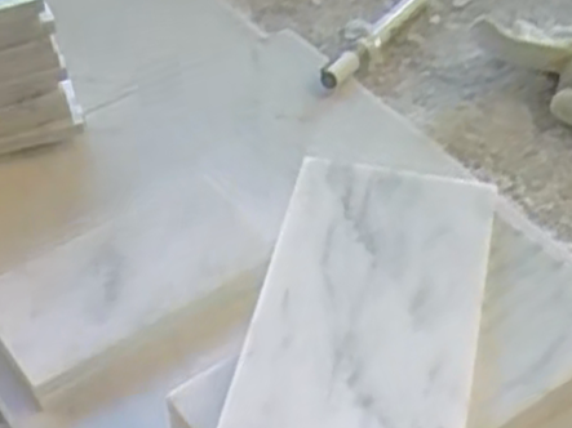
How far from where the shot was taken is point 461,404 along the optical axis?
332 mm

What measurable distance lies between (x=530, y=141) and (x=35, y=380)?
0.34 meters

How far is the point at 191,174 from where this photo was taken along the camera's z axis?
580mm

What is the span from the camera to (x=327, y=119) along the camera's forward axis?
64.0 cm

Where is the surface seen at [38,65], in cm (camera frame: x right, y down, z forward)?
(-14.1, -8.5, 56.9)

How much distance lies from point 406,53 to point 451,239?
0.34 m

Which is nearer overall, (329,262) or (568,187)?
(329,262)

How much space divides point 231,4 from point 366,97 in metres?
0.14

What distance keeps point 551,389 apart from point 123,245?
26.4cm

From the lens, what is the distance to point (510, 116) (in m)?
0.66

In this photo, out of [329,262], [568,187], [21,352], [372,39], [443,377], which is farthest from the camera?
[372,39]

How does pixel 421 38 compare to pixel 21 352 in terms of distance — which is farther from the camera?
pixel 421 38

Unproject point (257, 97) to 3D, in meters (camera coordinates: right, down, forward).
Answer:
(-0.019, -0.075, 0.653)

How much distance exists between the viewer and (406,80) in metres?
0.68

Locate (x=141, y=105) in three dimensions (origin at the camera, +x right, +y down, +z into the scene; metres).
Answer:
(-0.092, -0.069, 0.636)

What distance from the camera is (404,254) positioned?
1.240 feet

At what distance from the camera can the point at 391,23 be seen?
702 millimetres

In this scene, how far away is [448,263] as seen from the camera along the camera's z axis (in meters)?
0.38

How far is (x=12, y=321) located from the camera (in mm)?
499

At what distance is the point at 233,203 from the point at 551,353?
246 mm

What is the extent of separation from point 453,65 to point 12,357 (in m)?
0.36

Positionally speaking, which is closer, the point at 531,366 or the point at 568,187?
the point at 531,366

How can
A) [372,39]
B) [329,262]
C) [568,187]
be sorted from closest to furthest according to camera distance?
1. [329,262]
2. [568,187]
3. [372,39]
